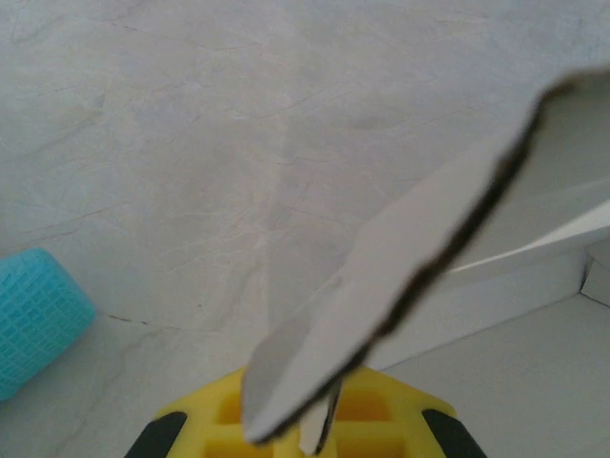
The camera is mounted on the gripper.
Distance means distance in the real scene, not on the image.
Input: Please give distance of the spot at pixel x=414, y=39 from the spot at pixel x=506, y=367. A rough figure will do.
Output: about 26 cm
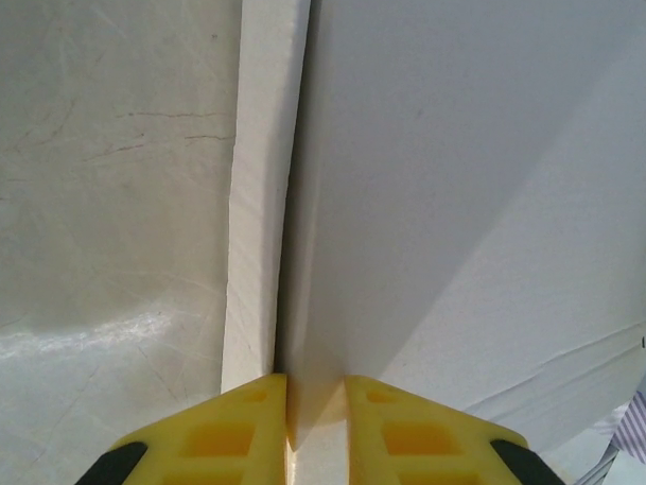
Input: Please give distance of the spot at pixel x=210, y=157 from the spot at pixel x=115, y=363. A rough figure will do.
Output: about 6 cm
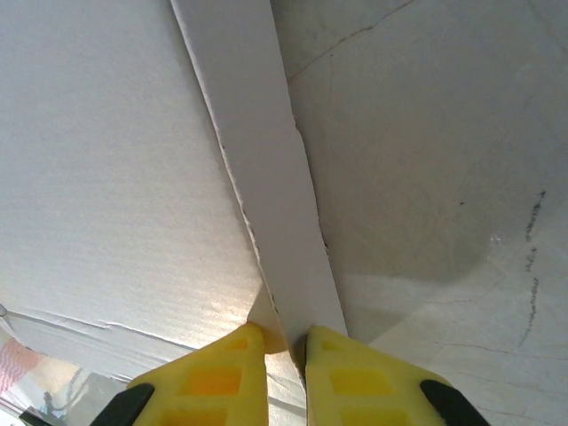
Input: Please give distance of the spot at pixel x=453, y=106 from the spot at pixel x=269, y=209. A rough figure will do.
Output: about 4 cm
